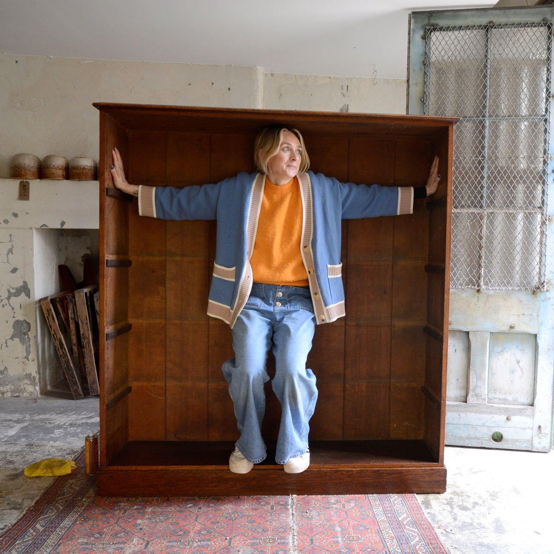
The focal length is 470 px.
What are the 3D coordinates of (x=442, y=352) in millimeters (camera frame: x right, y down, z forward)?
(779, 357, 2207)

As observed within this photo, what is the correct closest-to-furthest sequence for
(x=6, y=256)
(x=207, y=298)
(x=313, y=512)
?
1. (x=313, y=512)
2. (x=207, y=298)
3. (x=6, y=256)

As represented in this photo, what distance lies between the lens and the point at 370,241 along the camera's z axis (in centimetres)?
248

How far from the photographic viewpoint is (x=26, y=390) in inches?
149

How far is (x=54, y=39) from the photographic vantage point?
3.55 m

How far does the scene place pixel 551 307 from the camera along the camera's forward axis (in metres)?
2.66

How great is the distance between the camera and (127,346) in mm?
2439

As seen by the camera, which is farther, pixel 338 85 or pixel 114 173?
pixel 338 85

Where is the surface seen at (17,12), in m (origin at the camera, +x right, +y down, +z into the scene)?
(-1.73, -1.77, 3.14)

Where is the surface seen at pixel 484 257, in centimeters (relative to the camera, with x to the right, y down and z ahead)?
(118, -11, 268)

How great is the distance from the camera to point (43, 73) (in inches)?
152

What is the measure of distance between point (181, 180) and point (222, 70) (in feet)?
6.66

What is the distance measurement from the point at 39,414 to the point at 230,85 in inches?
117

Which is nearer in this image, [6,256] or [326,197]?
[326,197]

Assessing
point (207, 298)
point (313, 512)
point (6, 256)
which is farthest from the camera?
point (6, 256)

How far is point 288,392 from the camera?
2.07m

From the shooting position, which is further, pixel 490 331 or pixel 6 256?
pixel 6 256

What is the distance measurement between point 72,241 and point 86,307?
2.73 feet

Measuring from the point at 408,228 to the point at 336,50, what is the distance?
2.02 m

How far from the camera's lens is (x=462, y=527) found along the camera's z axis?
193cm

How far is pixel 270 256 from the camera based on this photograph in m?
2.23

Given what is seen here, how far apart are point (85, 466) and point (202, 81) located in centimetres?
309

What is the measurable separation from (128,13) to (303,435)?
2908mm
